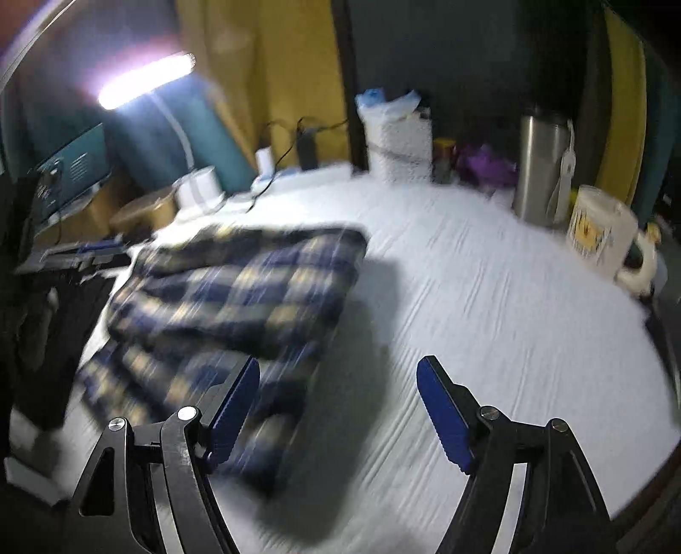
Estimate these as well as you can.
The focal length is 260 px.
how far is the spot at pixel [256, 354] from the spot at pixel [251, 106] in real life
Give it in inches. 18.8
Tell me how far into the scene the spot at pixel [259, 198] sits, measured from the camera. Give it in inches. 17.9
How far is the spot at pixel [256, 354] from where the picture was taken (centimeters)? 15.7
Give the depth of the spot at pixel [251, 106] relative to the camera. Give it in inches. 15.6
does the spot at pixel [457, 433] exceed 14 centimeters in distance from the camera no
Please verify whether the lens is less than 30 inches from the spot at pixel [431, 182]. yes
